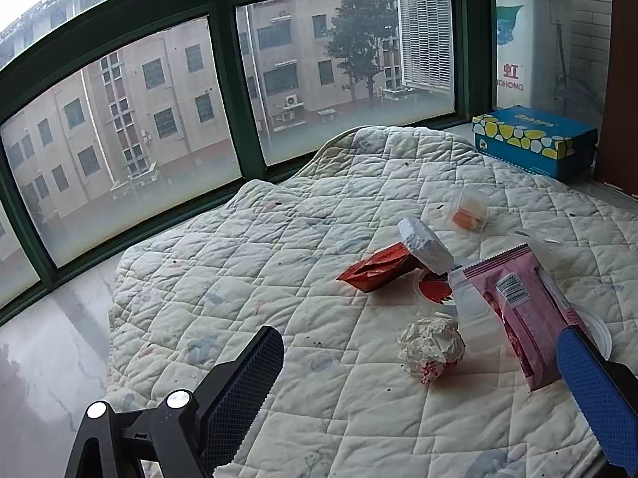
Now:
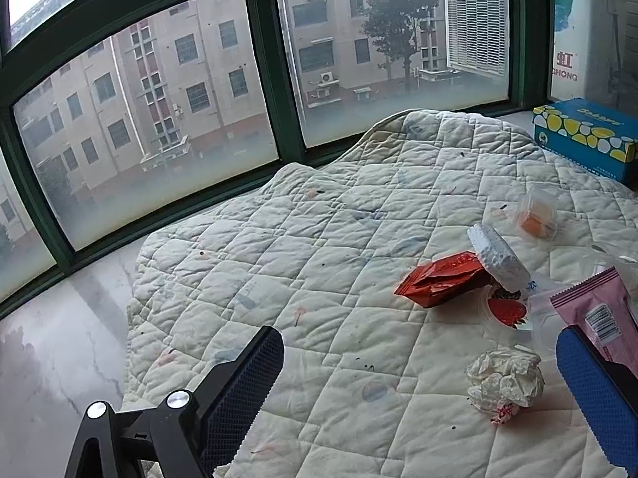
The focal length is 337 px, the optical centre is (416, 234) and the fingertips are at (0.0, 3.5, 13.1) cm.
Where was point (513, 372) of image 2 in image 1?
[431, 333]
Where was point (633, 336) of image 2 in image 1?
[544, 300]
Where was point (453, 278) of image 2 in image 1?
[386, 264]
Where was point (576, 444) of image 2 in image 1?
[503, 403]
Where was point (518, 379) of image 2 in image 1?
[435, 338]
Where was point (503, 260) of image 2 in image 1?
[425, 243]
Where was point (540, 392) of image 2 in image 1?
[458, 351]
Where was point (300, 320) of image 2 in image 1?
[260, 310]
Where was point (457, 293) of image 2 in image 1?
[392, 278]
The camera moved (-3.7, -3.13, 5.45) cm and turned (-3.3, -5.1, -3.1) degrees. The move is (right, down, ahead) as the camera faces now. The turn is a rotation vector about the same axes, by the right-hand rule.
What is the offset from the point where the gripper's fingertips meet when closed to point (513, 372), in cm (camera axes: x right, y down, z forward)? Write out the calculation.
Match in image 1: (431, 333)
Lens distortion: too large to triangulate
Depth ≈ 21.9 cm
Right of the camera ≈ 6.9 cm
Down from the camera ≈ 9.8 cm
Offset = (right, down, depth) − fingertips = (6.9, 9.8, 21.9) − (0.0, 3.5, 13.1) = (6.9, 6.3, 8.8) cm
If I closed now, would that point be between the fingertips? no
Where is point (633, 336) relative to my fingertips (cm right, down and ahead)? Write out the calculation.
Match in image 1: (544, 300)
Lens distortion: too large to triangulate
Depth ≈ 21.6 cm
Right of the camera ≈ 17.0 cm
Down from the camera ≈ 8.0 cm
Offset = (right, down, depth) − fingertips = (17.0, 8.0, 21.6) − (0.0, 3.5, 13.1) = (17.0, 4.5, 8.5) cm
If I closed now, would that point be between the fingertips? no
